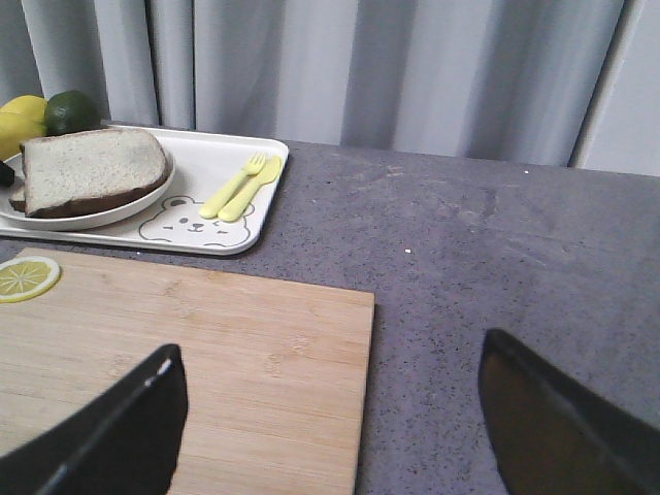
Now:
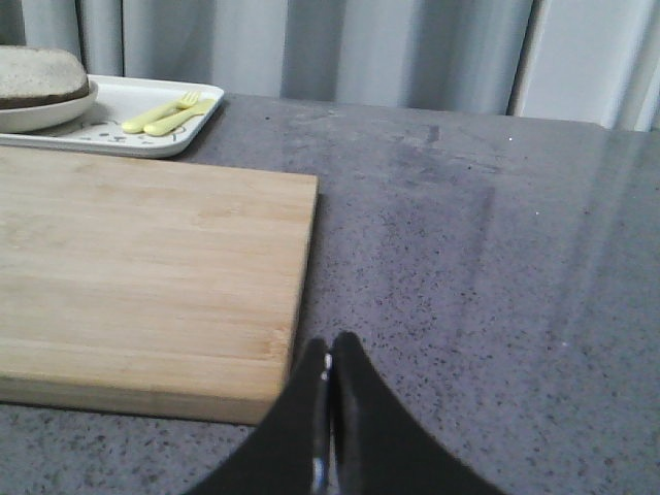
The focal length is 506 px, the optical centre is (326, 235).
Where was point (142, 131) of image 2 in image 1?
[217, 216]
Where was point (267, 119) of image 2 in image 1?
[328, 183]
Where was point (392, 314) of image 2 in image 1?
[435, 483]
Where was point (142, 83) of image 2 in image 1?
[214, 137]
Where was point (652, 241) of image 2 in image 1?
out of view
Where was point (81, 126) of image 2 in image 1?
[163, 207]
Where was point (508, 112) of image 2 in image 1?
[571, 161]
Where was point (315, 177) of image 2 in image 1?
[371, 295]
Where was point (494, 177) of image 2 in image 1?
[545, 276]
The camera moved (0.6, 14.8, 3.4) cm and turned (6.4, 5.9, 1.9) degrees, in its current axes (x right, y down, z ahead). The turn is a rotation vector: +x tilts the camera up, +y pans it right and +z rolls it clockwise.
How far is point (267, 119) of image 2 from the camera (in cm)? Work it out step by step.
Match in image 1: (328, 183)
Lens distortion: small
Without the rotation = (328, 183) rotated by (-6.4, -5.9, -1.9) degrees = (275, 240)
Parallax in y = 240 - 119 = 121 px
Pixels from centre = 240 - 235 = 5 px
Depth = (focal length * move down - pixels from centre * move ahead) / parallax = (506 * 14.8 - 5 * 3.4) / 121 = (7488.8 - 17) / 121 = 7471.8 / 121 = 61.8 cm
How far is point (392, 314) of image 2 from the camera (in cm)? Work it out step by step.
Match in image 1: (435, 483)
Lens distortion: small
Without the rotation = (435, 483) rotated by (-6.4, -5.9, -1.9) degrees = (396, 549)
Parallax in y = 549 - 314 = 235 px
Pixels from centre = 549 - 235 = 314 px
Depth = (focal length * move down - pixels from centre * move ahead) / parallax = (506 * 14.8 - 314 * 3.4) / 235 = (7488.8 - 1067.6) / 235 = 6421.2 / 235 = 27.3 cm
